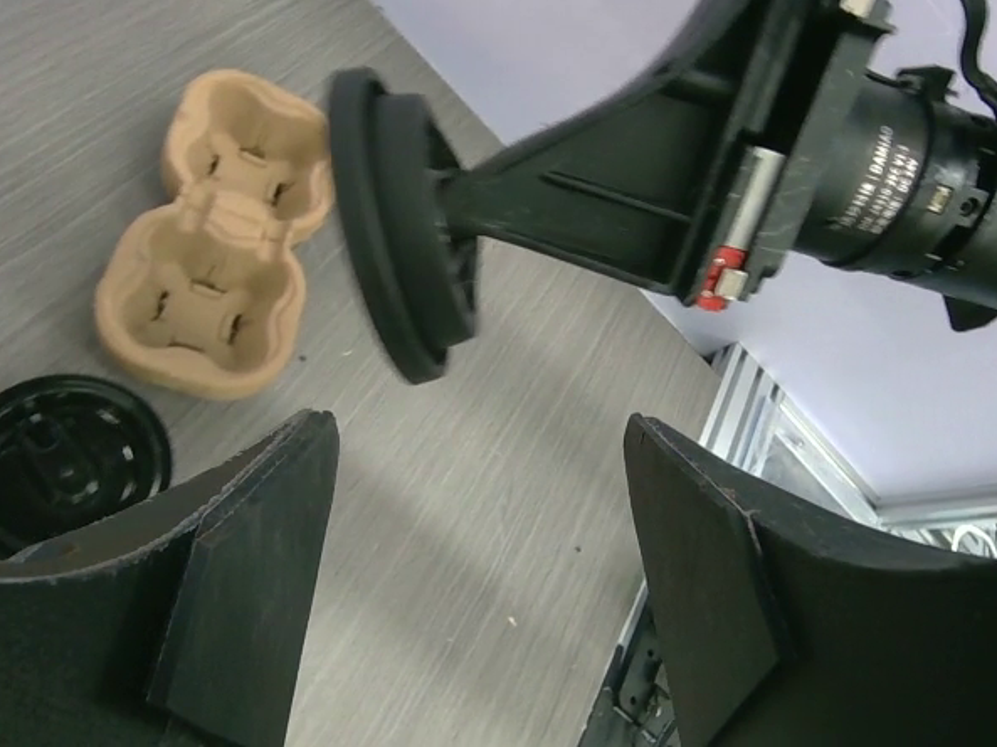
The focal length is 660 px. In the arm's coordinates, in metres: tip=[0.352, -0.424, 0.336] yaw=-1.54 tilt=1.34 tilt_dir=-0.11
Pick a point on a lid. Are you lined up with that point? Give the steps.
Lid: at (61, 451)
Spot straight below the gripper: (210, 561)
Gap right in the picture ≈ -0.088 m
Gap up in the picture ≈ 0.041 m
Picture right, in the arm's axes = (cos(yaw), sin(yaw)) = (cos(-1.54), sin(-1.54)) = (0.031, -1.000)
Picture up, in the arm's axes = (-sin(yaw), cos(yaw)) = (1.000, 0.031)
Move = gap right · picture right + gap up · picture up = -0.088 · (0.031, -1.000) + 0.041 · (1.000, 0.031) = (0.038, 0.089) m
Goal = tip + move = (0.352, -0.424) + (0.038, 0.089) = (0.390, -0.335) m
Length of the move = √(0.038² + 0.089²) = 0.097 m
Lined up (within 0.02 m)? 0.097 ≥ 0.02, so no
